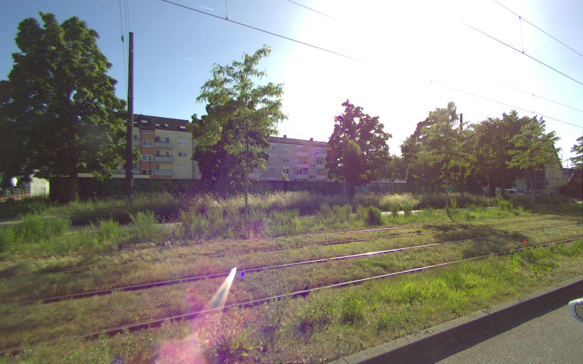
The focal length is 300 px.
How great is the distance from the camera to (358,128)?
115 ft

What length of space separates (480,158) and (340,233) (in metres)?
38.1

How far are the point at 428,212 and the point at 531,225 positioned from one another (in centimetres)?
427

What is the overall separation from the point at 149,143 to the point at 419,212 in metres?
57.4

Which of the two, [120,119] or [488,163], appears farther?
[488,163]

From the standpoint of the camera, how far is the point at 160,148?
62229mm

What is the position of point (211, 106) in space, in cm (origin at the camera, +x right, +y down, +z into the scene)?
(-251, -228, 911)

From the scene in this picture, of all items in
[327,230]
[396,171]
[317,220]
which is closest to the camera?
[327,230]

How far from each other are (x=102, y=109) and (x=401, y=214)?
809 inches

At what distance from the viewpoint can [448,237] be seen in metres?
9.01

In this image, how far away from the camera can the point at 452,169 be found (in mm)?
37171

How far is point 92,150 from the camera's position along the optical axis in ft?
80.8

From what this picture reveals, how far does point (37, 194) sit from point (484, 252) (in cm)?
2712

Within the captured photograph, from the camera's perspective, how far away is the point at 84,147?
24.3 m

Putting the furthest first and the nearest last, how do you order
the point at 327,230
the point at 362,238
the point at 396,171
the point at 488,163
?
the point at 396,171 > the point at 488,163 > the point at 327,230 > the point at 362,238

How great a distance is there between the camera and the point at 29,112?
19946mm

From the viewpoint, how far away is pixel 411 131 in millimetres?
42278

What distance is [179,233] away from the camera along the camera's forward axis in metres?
8.84

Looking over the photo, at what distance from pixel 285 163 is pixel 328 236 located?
226 feet

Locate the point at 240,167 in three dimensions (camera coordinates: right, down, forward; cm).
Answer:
(-441, -128, 2451)

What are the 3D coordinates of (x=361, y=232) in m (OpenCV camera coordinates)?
(2.18, 1.50, 9.60)

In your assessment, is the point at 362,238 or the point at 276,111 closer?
the point at 362,238
